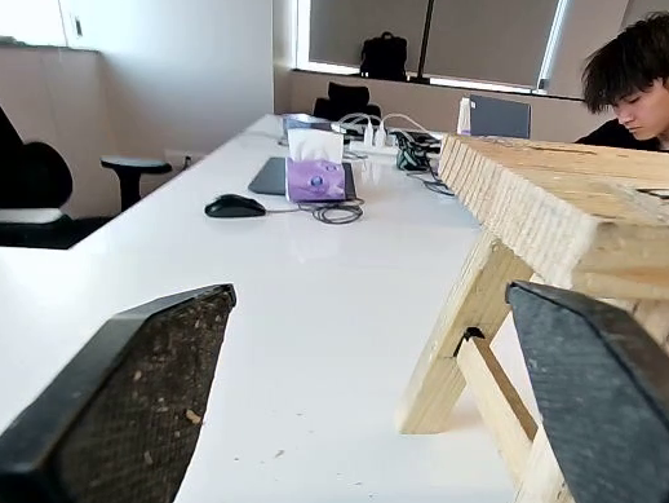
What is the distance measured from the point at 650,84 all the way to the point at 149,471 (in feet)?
3.730

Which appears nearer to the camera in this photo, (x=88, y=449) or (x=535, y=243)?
(x=88, y=449)

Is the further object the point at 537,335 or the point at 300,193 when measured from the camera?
the point at 300,193

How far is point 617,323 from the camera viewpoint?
0.211 feet

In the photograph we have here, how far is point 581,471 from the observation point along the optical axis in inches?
2.53

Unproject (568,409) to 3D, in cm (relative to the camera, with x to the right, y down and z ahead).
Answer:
(4.3, 2.9, 6.8)

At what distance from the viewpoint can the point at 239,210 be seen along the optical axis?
2.332ft

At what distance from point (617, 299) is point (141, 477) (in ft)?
0.384

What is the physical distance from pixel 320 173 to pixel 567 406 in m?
0.730

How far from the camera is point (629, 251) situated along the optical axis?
91mm

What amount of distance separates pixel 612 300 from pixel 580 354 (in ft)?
0.168

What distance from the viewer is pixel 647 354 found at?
58 millimetres

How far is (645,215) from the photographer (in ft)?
0.309

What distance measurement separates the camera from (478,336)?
0.246m

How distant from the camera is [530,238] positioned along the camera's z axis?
11.4 cm

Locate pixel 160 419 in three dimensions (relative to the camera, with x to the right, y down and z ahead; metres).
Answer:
(-0.030, 0.029, 0.069)

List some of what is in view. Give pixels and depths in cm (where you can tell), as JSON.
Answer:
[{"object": "purple-and-white cardboard tissue box", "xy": [318, 173], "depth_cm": 77.2}, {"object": "long white table", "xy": [258, 361]}]

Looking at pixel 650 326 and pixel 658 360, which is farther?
pixel 650 326
